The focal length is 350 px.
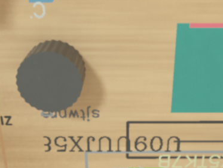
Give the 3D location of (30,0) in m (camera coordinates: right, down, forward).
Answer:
(-0.053, -0.055, 0.230)

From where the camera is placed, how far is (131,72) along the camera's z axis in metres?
0.249

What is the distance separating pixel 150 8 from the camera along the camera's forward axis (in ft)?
0.757

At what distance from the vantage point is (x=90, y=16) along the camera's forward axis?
23.4 centimetres

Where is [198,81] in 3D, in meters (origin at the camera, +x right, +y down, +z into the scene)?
(0.063, -0.002, 0.251)

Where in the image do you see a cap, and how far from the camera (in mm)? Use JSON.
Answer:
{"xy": [51, 76], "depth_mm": 224}

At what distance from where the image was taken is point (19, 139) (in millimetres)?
274

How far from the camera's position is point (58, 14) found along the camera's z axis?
0.234 meters

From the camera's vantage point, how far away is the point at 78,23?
236mm

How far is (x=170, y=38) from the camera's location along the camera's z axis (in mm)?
239

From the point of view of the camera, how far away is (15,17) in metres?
0.235
